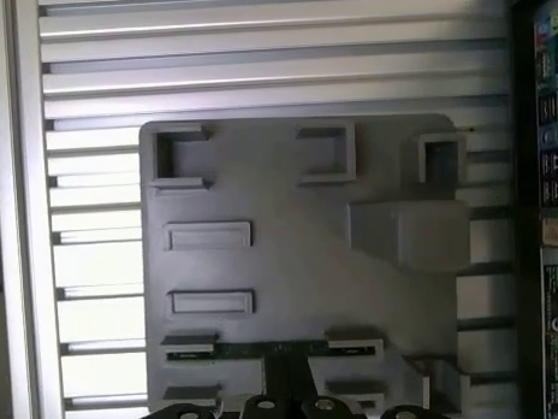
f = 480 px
* **the spot at pixel (433,147) depth (from camera):** 30.9 cm.
* **3D distance between the spot at pixel (360,53) and the spot at pixel (433,147):** 8.7 cm.
* **the spot at pixel (360,53) depth (from camera):** 34.0 cm.
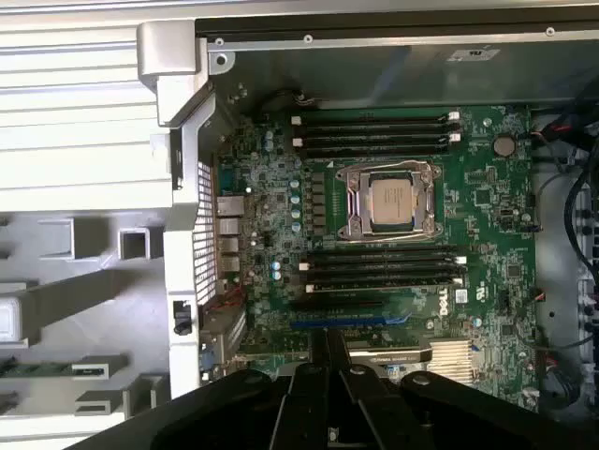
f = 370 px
* **the spot at pixel (256,356) depth (from camera):** 28.7 cm.
* **3D distance between the spot at pixel (528,393) and the spot at pixel (514,296):** 9.6 cm.
* **the spot at pixel (528,393) depth (from camera):** 35.8 cm.
